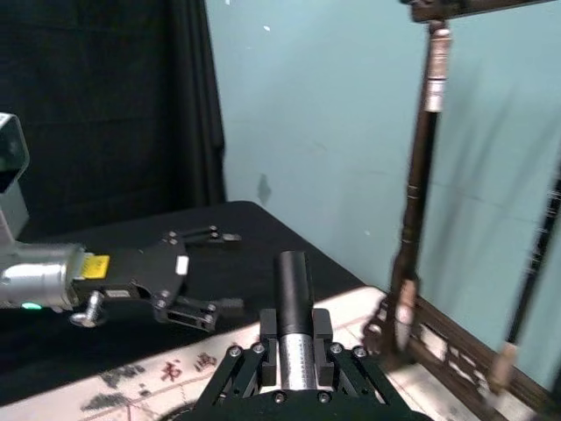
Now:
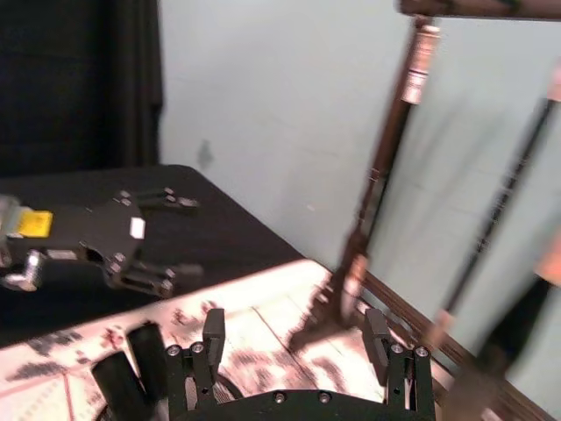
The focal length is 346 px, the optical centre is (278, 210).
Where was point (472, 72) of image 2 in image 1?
[518, 66]
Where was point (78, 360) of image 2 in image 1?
[141, 393]
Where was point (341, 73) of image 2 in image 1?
[379, 91]
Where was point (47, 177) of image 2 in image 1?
[127, 224]
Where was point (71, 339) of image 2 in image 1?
[136, 372]
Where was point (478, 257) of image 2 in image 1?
[534, 275]
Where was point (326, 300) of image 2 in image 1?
[378, 330]
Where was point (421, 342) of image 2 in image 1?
[487, 379]
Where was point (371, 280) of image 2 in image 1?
[423, 306]
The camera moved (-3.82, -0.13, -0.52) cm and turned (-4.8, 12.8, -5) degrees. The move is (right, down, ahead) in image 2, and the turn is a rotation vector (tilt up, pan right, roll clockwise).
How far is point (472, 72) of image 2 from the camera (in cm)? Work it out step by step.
Match in image 1: (518, 66)
Lens distortion: small
Corrected for the turn = (518, 66) rotated by (4.8, -12.8, 5) degrees = (435, 67)
Parallax in x = 435 - 472 = -37 px
Pixels from centre = 435 - 278 = 157 px
Depth = (focal length × move right - pixels from centre × move ahead) / parallax = (346 × (-3.82) - 157 × (-0.52)) / (-37) = (-1321.72 - (-81.64)) / (-37) = -1240.08 / (-37) = 33.5 cm
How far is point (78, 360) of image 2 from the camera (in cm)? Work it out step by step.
Match in image 1: (141, 393)
Lens distortion: small
Corrected for the turn = (141, 393) rotated by (4.8, -12.8, 5) degrees = (33, 361)
Parallax in x = 33 - 78 = -45 px
Pixels from centre = 33 - 278 = -245 px
Depth = (focal length × move right - pixels from centre × move ahead) / parallax = (346 × (-3.82) - (-245) × (-0.52)) / (-45) = (-1321.72 - 127.4) / (-45) = -1449.12 / (-45) = 32.2 cm
